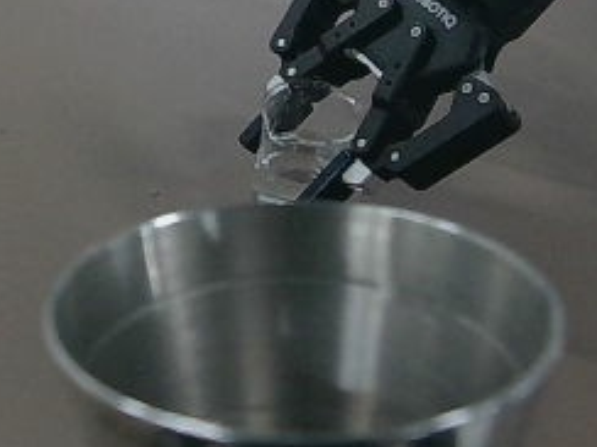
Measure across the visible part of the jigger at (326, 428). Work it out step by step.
Actual size ≈ 7.5 cm
Edge pixels: (86, 428), (522, 428)
Apparent size = 522 - 86 = 436 px
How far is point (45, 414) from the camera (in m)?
0.459
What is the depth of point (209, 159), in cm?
61.3
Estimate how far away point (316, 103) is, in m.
0.563
